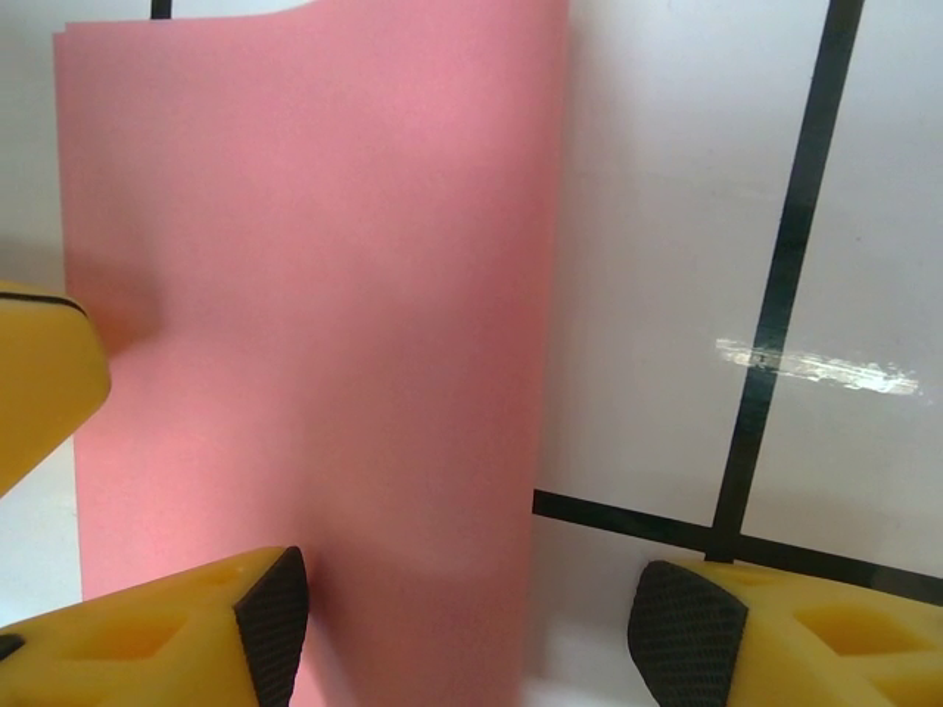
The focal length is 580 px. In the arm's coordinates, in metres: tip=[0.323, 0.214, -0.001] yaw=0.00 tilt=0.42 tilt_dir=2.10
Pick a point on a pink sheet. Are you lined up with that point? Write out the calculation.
Pink sheet: pixel (310, 192)
Going straight down, the gripper lands at: (483, 574)
Offset right in the picture ≈ -0.021 m
Offset up in the picture ≈ 0.060 m
Picture right, in the arm's axes = (cos(yaw), sin(yaw)) = (cos(0.00), sin(0.00)) = (1.000, 0.000)
Picture up, in the arm's axes = (-sin(yaw), cos(yaw)) = (0.000, 1.000)
Move = offset right × picture right + offset up × picture up = -0.021 × (1.000, 0.000) + 0.060 × (0.000, 1.000) = (-0.021, 0.060) m
Target = tip + move = (0.323, 0.214) + (-0.021, 0.060) = (0.302, 0.274) m
Distance to move = √((-0.021)² + 0.060²) = 0.064 m
Lined up (within 0.02 m)? 0.064 ≥ 0.02, so no
